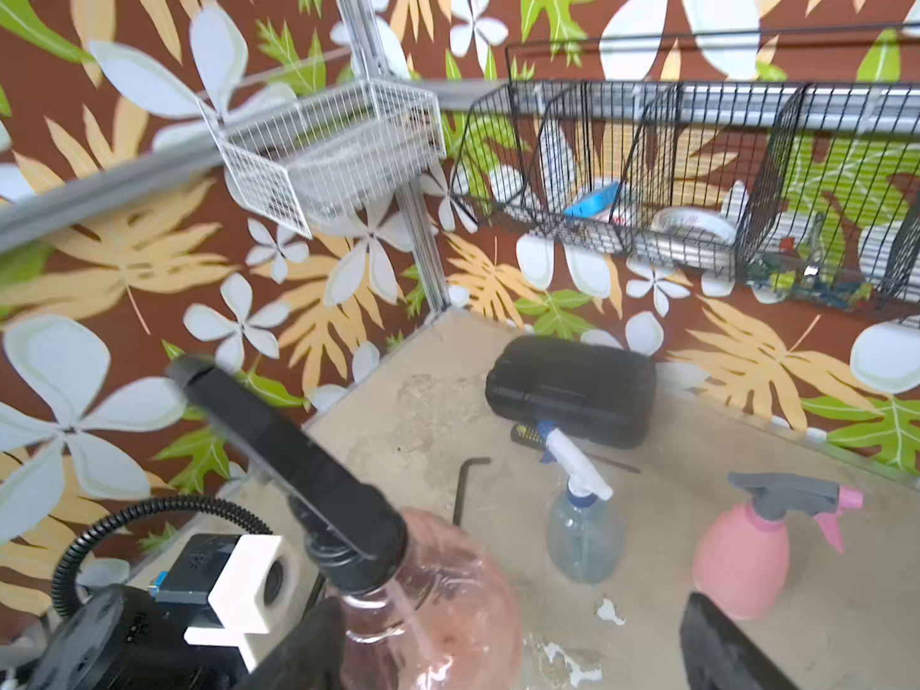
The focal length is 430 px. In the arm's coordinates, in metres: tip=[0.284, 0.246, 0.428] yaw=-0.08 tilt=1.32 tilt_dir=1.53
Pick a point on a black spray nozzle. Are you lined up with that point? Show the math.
Black spray nozzle: at (354, 526)
Going straight down, the gripper lands: below the picture
Error right in the picture ≈ -0.052 m
Error up in the picture ≈ 0.033 m
Picture right, in the arm's axes = (cos(yaw), sin(yaw)) = (cos(-0.08), sin(-0.08)) = (0.997, -0.080)
Picture up, in the arm's axes = (-sin(yaw), cos(yaw)) = (0.080, 0.997)
Move = error right × picture right + error up × picture up = -0.052 × (0.997, -0.080) + 0.033 × (0.080, 0.997) = (-0.049, 0.037) m
Target = tip + move = (0.284, 0.246) + (-0.049, 0.037) = (0.235, 0.283) m
Distance to move = √((-0.049)² + 0.037²) = 0.061 m
Lined up (within 0.02 m)? 0.061 ≥ 0.02, so no
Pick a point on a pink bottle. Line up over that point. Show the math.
Pink bottle: at (741, 561)
Going straight down, the gripper lands: below the picture
Error right in the picture ≈ 0.172 m
Error up in the picture ≈ 0.158 m
Picture right, in the arm's axes = (cos(yaw), sin(yaw)) = (cos(-0.08), sin(-0.08)) = (0.997, -0.080)
Picture up, in the arm's axes = (-sin(yaw), cos(yaw)) = (0.080, 0.997)
Move = error right × picture right + error up × picture up = 0.172 × (0.997, -0.080) + 0.158 × (0.080, 0.997) = (0.184, 0.144) m
Target = tip + move = (0.284, 0.246) + (0.184, 0.144) = (0.468, 0.390) m
Distance to move = √(0.184² + 0.144²) = 0.234 m
Lined up already (within 0.02 m)? 0.234 ≥ 0.02, so no
